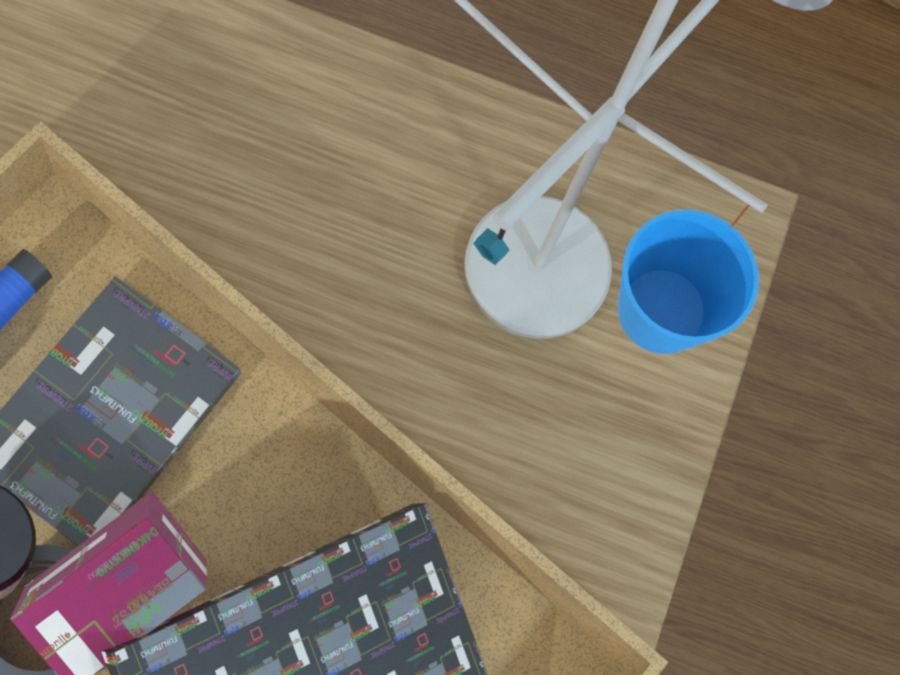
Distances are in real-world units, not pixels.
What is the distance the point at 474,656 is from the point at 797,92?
1.409 metres

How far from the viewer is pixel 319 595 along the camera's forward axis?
1036 mm

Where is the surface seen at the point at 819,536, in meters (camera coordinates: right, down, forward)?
(0.504, 0.271, 2.089)

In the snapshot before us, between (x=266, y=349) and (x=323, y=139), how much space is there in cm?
18.9

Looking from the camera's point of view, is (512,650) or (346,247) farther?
(346,247)

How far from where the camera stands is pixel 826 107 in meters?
2.269

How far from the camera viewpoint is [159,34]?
1241mm

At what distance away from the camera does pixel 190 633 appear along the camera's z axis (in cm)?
98.6

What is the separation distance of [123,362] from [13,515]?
15.4 centimetres

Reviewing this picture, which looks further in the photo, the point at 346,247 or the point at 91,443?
the point at 346,247

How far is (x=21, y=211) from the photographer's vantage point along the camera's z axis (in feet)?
3.890

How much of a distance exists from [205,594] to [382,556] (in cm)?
14.8

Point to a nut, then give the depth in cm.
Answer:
(491, 247), 92.6 cm

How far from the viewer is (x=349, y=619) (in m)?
1.045

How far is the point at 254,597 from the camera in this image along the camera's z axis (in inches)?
39.83

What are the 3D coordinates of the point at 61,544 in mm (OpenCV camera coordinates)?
(-284, 152, 1120)

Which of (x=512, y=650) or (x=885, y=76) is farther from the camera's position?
(x=885, y=76)

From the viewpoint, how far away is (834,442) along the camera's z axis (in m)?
2.128

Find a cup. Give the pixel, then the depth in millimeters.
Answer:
[685, 281], 992 millimeters
